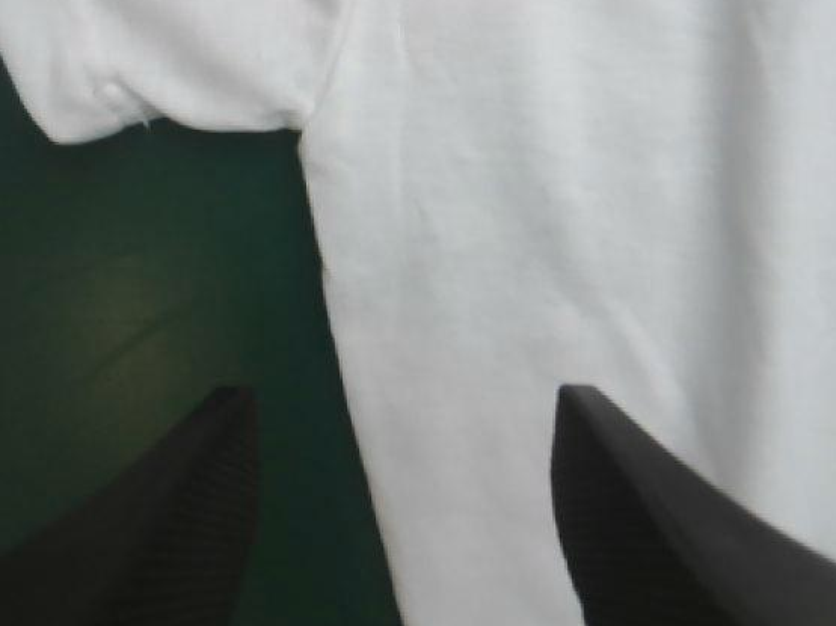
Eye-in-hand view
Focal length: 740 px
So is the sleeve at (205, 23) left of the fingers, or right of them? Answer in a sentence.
To bring the tool in line with the sleeve at (205, 23), nudge it left.
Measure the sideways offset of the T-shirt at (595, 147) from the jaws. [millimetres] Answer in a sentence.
For the fingers to line up with the T-shirt at (595, 147), the hand should shift 47 mm right.
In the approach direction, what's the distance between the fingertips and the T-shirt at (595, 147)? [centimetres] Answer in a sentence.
The fingertips would draw level with the T-shirt at (595, 147) after a forward move of 8.0 cm.
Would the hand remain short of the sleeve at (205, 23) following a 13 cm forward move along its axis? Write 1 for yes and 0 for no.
0
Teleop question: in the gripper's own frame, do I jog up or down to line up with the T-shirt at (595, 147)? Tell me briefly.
Shift up.
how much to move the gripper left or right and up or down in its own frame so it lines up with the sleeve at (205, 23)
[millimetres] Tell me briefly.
You'd move 49 mm left and 57 mm up.
